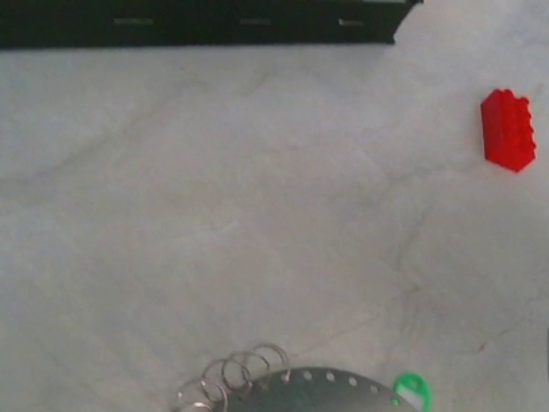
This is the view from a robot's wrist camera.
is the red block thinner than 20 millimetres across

No.

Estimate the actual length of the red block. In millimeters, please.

65 millimetres.

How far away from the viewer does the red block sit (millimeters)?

398 millimetres.

